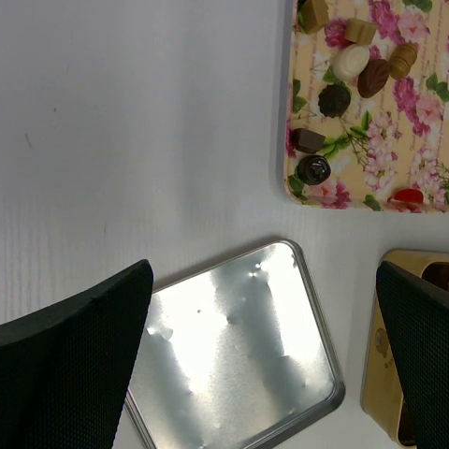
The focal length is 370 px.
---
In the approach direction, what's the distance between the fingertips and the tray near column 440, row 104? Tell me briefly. Approximately 25.4 centimeters.
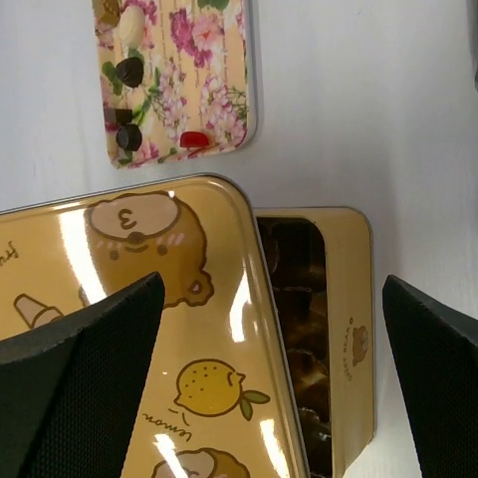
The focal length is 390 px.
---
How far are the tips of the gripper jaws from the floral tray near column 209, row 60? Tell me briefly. Approximately 25.4 centimeters.
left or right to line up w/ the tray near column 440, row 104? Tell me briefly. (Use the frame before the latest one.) Right.
